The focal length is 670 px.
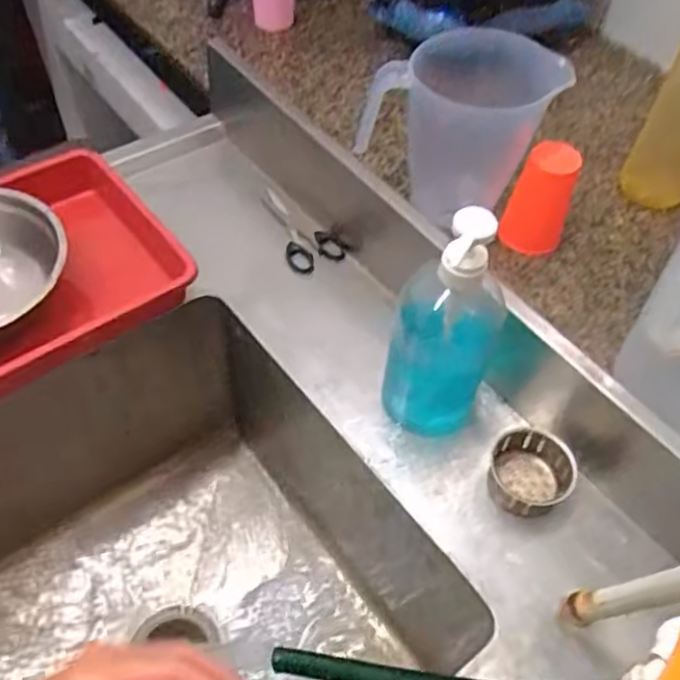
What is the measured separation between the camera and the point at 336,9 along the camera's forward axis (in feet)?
3.26

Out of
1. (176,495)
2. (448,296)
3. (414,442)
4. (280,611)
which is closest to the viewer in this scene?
(448,296)

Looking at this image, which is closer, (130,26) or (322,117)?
(322,117)

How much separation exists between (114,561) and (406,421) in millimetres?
467

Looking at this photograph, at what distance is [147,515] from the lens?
90.9 cm

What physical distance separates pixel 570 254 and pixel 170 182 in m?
0.51

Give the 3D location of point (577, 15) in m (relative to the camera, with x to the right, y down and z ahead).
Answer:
(0.353, -0.482, 1.003)

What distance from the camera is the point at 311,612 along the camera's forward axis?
837mm

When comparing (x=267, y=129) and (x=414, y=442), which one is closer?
(x=414, y=442)

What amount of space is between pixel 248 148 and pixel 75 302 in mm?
354

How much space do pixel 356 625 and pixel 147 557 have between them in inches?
11.21

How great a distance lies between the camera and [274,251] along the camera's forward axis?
0.92 m

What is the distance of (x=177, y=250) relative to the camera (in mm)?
711

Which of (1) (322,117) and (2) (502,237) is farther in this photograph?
(1) (322,117)

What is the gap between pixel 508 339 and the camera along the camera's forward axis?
1.887 ft

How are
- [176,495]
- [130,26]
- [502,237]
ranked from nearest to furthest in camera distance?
[502,237]
[176,495]
[130,26]

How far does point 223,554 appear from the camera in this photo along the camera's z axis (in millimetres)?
883

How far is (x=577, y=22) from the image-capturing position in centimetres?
100.7

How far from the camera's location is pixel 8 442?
28.88 inches

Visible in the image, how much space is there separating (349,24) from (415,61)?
0.33m

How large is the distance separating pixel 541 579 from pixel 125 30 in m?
1.14

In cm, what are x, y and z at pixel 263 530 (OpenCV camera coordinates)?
(-10.2, 25.3, 89.8)

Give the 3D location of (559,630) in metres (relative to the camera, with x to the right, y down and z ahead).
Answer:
(0.182, 0.241, 0.561)
